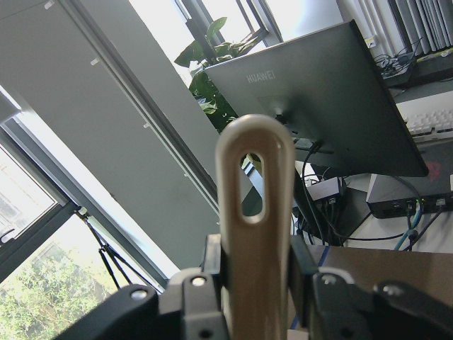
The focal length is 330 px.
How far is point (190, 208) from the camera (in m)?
2.077
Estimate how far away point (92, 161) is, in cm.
169.8
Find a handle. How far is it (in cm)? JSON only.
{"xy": [255, 241], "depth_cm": 13.7}
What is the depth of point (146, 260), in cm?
210.5
